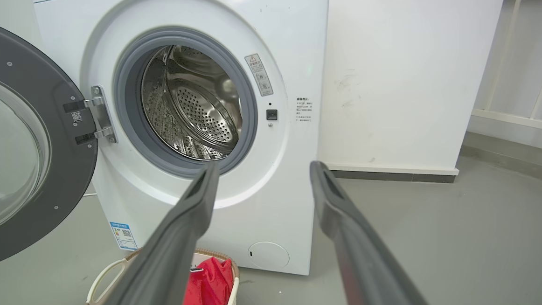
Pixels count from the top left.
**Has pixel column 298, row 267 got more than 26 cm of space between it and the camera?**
yes

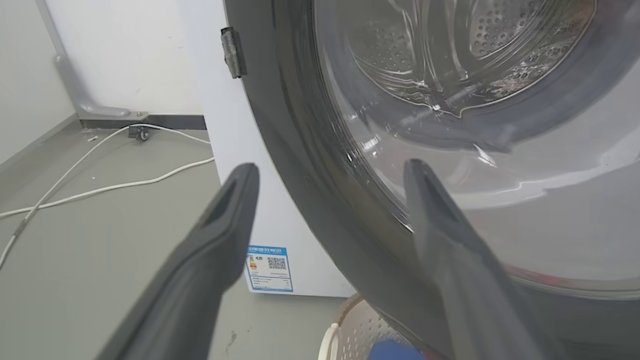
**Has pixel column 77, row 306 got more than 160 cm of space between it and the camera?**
no

